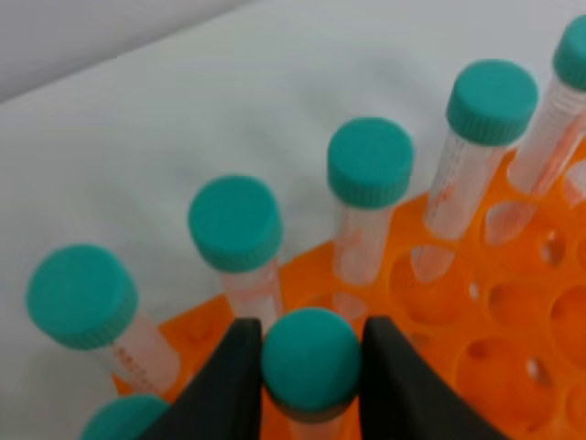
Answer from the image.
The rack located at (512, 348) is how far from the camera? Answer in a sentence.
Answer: From the lens, the rack located at (512, 348) is about 17.9 cm away.
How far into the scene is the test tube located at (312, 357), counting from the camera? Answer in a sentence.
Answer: The camera depth at the test tube located at (312, 357) is 10.8 cm.
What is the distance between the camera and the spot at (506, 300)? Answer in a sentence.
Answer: From the lens, the spot at (506, 300) is about 18.4 cm away.
